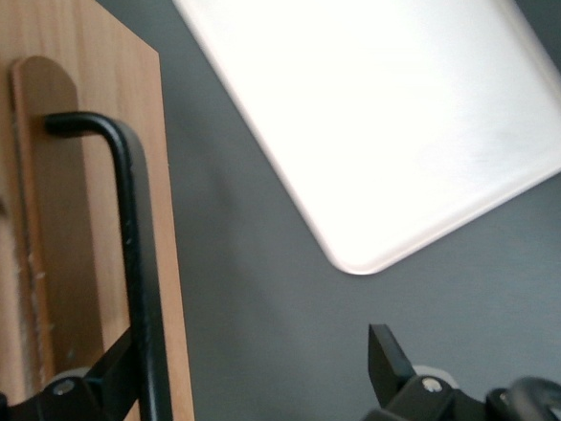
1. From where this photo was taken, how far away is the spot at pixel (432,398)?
90 mm
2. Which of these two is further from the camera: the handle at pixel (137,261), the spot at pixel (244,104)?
The spot at pixel (244,104)
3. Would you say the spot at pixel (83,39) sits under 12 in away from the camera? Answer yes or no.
Yes
